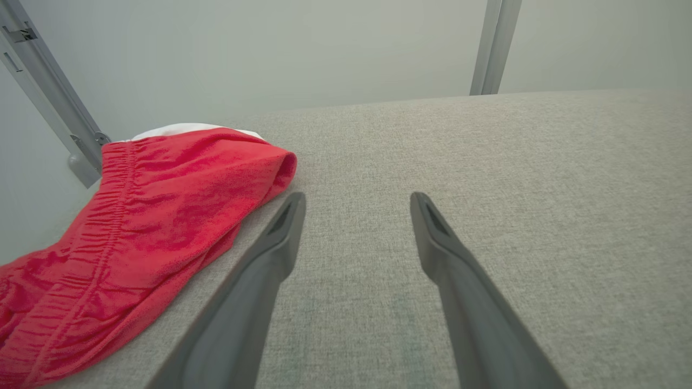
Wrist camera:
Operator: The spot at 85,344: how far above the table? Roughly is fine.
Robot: 16 mm
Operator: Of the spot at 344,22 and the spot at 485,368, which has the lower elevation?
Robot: The spot at 344,22
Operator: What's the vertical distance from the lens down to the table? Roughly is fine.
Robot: 137 mm
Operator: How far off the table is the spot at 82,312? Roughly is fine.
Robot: 25 mm
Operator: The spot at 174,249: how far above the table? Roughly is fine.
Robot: 22 mm
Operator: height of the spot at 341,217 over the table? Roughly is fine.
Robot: 0 mm
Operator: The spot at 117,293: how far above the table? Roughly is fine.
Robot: 19 mm
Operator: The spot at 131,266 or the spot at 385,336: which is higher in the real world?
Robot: The spot at 131,266
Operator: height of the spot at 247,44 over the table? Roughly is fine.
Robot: 17 mm
